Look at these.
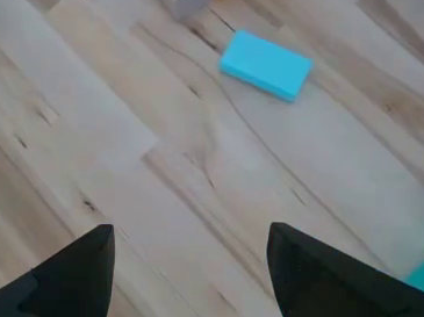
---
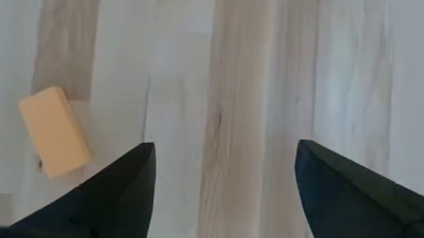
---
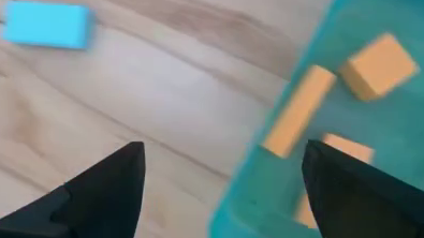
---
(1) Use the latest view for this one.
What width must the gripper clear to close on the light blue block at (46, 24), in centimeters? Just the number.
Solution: 3
